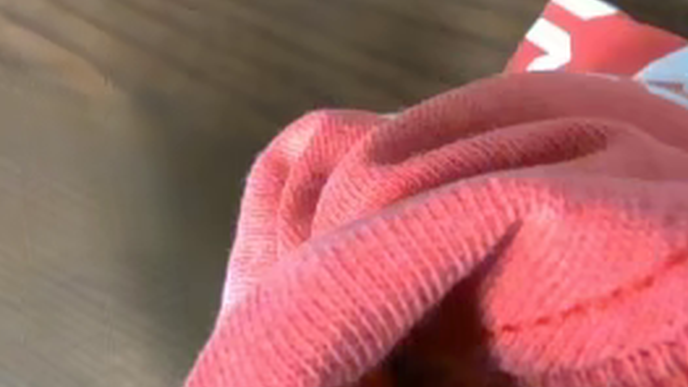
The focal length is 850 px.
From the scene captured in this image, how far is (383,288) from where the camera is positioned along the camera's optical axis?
0.075 meters

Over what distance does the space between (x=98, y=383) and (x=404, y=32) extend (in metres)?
0.184

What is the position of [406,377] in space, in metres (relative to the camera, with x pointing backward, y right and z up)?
(-0.085, 0.006, -0.018)

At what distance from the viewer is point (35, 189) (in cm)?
37.2

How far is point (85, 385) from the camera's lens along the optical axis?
13.66 inches

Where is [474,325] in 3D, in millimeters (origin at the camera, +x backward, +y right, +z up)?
(-81, 12, -12)

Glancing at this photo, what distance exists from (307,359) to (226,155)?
0.871 feet

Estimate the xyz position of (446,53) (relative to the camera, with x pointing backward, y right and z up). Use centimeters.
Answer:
(-30.1, 3.7, 5.0)

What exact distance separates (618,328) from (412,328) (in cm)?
1.9

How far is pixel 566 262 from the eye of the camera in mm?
78

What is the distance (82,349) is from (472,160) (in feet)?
0.962

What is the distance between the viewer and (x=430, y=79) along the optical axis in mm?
303

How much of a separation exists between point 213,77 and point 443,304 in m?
0.272

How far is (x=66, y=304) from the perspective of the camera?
0.356 meters

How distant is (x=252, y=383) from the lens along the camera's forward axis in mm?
73

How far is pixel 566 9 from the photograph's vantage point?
253 mm

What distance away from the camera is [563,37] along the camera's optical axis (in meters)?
0.250

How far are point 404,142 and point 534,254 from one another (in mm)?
25

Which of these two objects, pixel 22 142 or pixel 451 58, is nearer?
pixel 451 58
